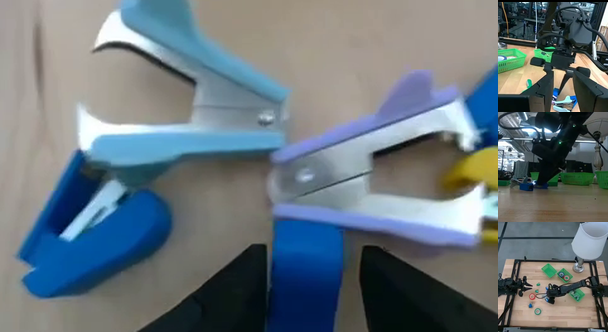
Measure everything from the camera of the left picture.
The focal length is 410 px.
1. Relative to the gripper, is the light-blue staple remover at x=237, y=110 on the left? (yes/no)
yes
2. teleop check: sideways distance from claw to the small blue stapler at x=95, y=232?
Roughly 5.9 cm left for the small blue stapler at x=95, y=232.
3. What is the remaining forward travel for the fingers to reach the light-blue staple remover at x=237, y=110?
Roughly 1.7 cm.
